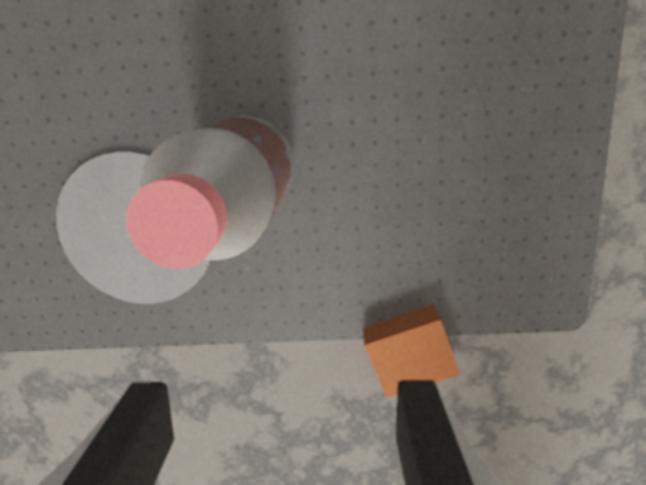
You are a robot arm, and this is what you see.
Say the depth of the bottle near <210, 192>. I'd estimate 15 cm.
How far into the scene is the coaster near <106, 234>, counting from the camera? Around 28 cm.
How far is the block near <410, 349> from me, looking through this camera? It's roughly 28 cm from the lens.
How much distance separates the camera from the point at <415, 115>? Close to 26 cm.
